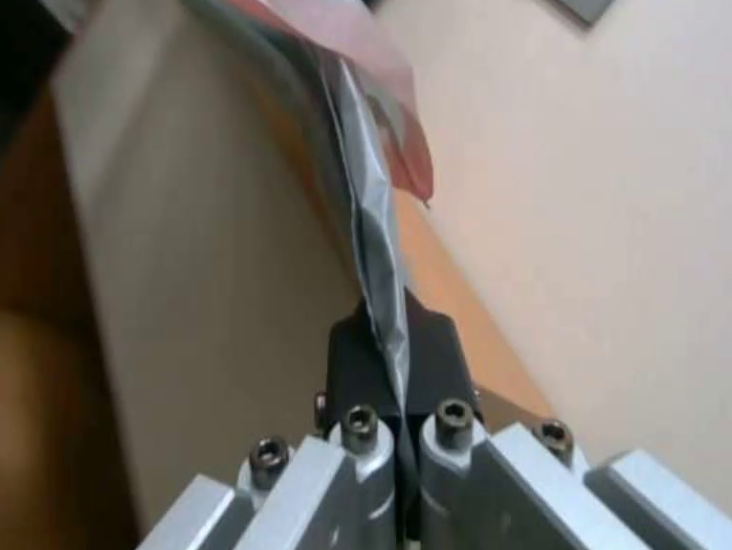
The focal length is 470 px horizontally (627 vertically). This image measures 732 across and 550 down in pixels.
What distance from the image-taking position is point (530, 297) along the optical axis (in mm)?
485

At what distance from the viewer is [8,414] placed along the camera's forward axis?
441 millimetres

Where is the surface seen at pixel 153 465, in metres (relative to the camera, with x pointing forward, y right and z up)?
(0.236, -0.109, -0.073)

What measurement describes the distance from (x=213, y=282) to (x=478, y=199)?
0.366 m

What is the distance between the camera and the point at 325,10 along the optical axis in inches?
4.75

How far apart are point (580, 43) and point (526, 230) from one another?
168 mm

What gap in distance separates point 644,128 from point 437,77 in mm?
238

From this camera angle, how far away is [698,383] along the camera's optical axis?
0.403 meters

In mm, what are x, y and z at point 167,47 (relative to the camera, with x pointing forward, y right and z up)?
(305, -133, 115)

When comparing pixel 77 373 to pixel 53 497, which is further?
pixel 77 373

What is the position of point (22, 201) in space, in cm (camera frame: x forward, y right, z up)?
(44.2, -33.8, 5.4)

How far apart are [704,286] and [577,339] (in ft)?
0.359

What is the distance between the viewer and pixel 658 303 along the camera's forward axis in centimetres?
42.9

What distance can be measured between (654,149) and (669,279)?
0.321 ft

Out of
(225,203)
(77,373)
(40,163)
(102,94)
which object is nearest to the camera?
(225,203)

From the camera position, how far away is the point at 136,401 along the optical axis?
0.825 feet

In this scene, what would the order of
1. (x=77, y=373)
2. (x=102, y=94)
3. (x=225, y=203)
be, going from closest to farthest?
(x=225, y=203), (x=102, y=94), (x=77, y=373)

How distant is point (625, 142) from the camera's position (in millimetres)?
470

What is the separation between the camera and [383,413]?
0.100m

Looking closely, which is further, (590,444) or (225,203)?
(590,444)

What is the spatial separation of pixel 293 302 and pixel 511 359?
31.0cm

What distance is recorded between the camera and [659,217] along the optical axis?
442 mm

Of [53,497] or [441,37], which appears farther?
[441,37]
